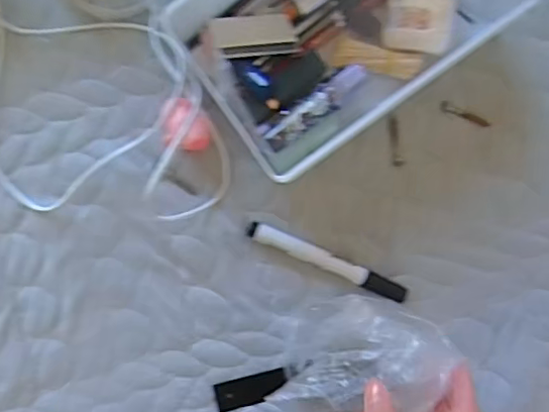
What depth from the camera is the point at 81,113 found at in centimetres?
46.0

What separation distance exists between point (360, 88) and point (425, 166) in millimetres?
83

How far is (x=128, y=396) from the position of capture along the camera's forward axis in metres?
0.455

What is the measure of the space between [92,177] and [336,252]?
202 mm

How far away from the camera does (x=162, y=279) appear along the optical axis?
456mm

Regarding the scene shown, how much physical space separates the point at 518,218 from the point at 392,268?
112 millimetres

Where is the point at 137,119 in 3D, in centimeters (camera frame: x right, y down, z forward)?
(-10.9, -6.9, 46.1)

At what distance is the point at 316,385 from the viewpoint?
1.343ft

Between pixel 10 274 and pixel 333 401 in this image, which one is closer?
pixel 333 401

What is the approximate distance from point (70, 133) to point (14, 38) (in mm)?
82

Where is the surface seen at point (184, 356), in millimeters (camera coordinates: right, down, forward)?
(-73, 122, 457)

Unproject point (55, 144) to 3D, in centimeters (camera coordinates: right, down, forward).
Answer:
(-17.4, -4.8, 45.6)

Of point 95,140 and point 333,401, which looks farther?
point 95,140

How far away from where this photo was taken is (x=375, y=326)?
0.420 meters

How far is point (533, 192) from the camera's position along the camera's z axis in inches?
18.52

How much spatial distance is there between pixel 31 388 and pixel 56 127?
0.682ft

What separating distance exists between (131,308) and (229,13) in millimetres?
243

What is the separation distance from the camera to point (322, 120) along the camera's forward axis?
1.431 feet

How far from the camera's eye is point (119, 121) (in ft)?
1.510

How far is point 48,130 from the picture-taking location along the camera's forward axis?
45.7 centimetres
